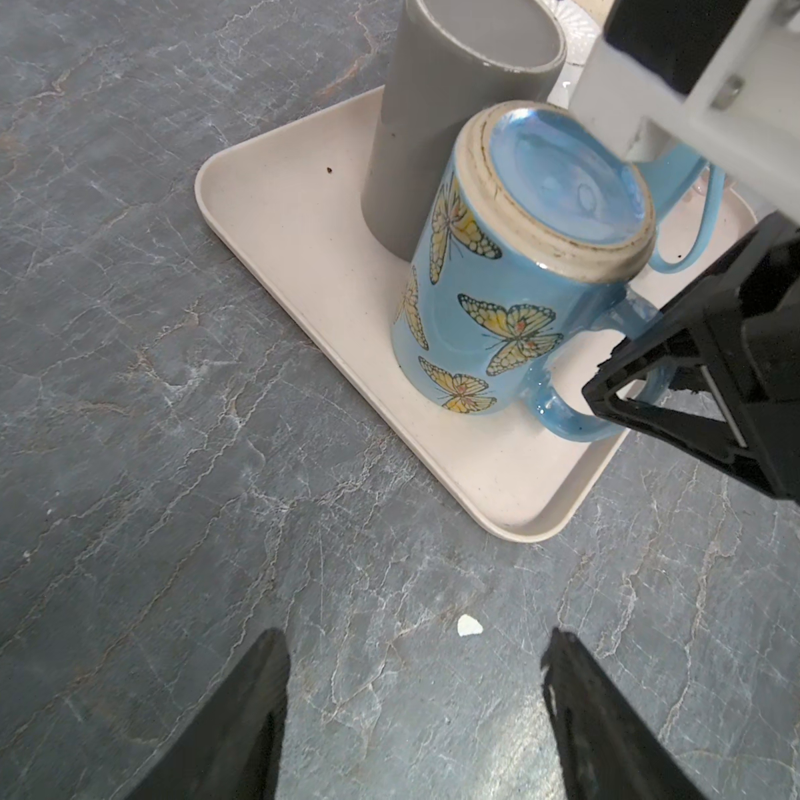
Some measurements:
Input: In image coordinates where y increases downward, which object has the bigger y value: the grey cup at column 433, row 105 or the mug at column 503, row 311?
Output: the mug
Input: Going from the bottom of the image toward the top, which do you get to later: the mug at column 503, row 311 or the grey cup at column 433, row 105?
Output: the grey cup
